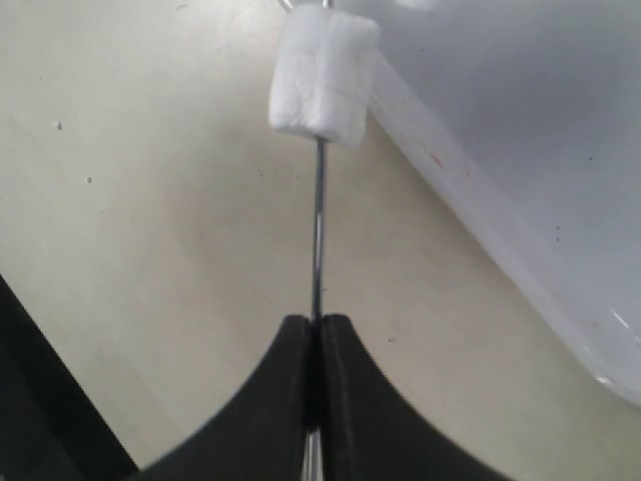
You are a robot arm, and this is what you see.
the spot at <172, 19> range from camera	28.0 centimetres
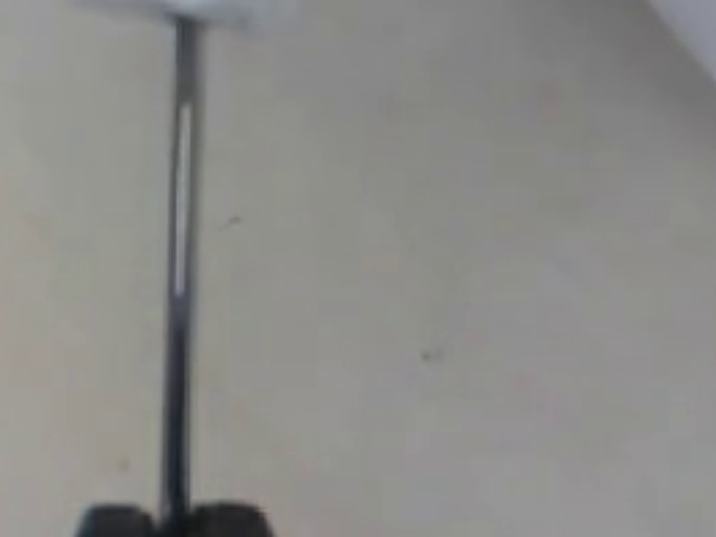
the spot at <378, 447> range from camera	21.3 centimetres
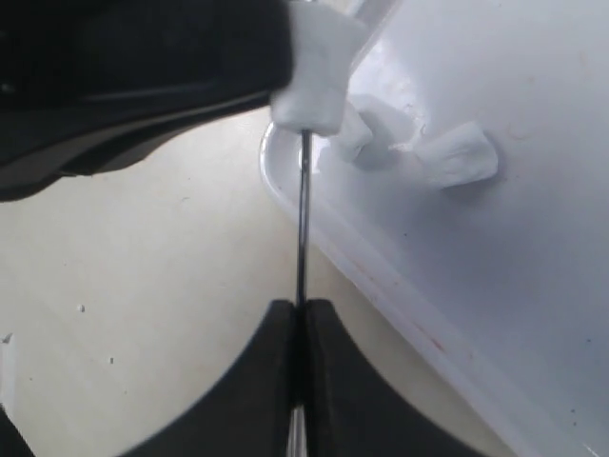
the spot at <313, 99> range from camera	10.2 centimetres
